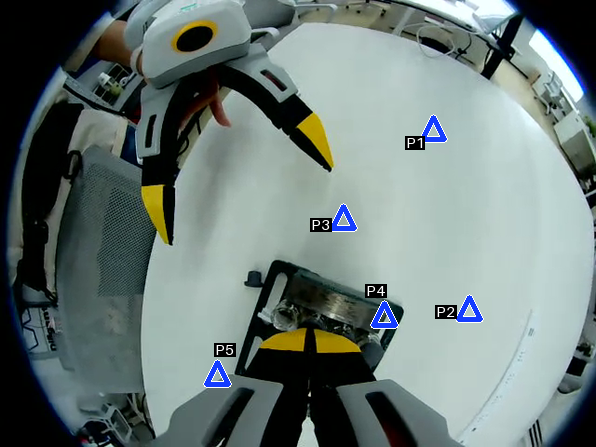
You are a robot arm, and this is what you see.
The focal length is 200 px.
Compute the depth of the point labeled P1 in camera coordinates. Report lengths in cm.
It's roughly 18.9 cm from the lens.

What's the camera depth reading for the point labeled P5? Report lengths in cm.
I'd say 18.7 cm.

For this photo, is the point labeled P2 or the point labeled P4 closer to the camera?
The point labeled P4, I think.

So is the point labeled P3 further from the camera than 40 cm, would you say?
No.

